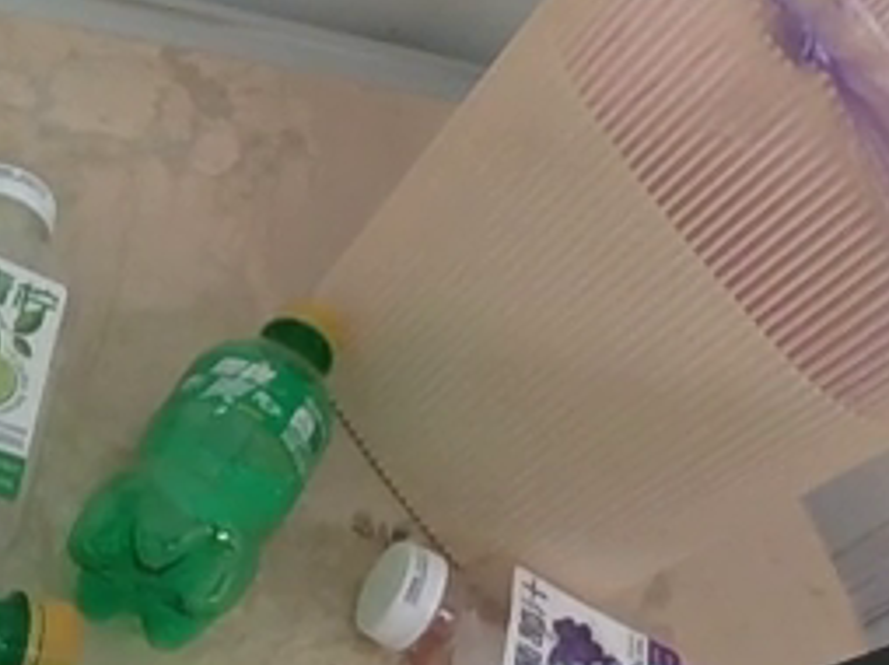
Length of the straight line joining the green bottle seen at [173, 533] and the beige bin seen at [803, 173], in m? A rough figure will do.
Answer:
Looks like 0.24 m.
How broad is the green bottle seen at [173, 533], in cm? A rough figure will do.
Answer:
Something like 6 cm.
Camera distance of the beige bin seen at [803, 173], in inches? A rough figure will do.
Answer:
18 in from the camera.
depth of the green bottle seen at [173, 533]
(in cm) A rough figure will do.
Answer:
Maybe 45 cm.
